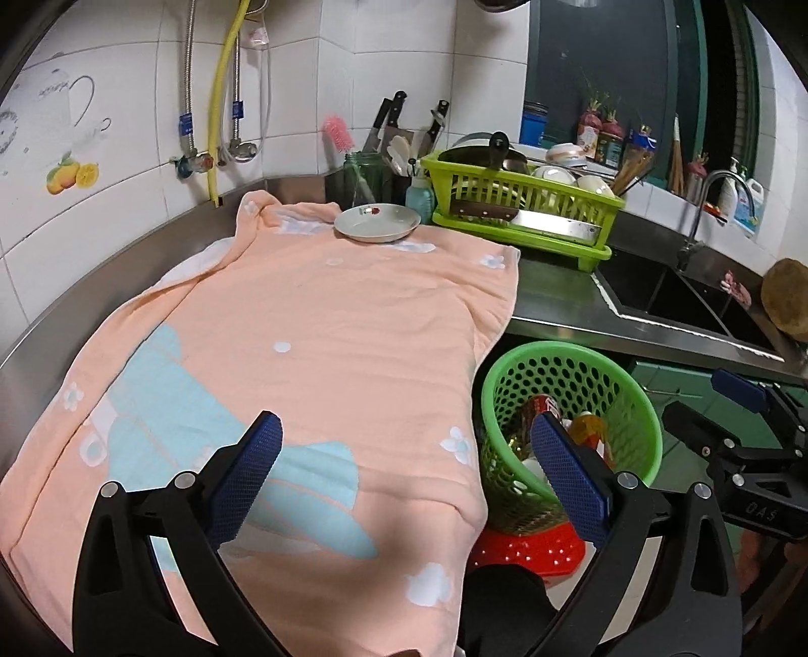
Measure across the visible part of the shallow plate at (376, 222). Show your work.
Physical span ≈ 18.2 cm
Edges: (334, 223), (419, 223)
Span in pixels = 419 - 334 = 85 px
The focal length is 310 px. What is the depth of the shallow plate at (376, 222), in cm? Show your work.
Distance from the camera = focal length × physical span / span in pixels = 310 × 18.2 / 85 = 66.4 cm
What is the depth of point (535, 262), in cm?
60.8
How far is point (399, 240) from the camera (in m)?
0.622
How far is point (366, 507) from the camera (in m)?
0.212
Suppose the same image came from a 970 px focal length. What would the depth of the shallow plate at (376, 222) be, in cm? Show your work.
Distance from the camera = focal length × physical span / span in pixels = 970 × 18.2 / 85 = 207.7 cm
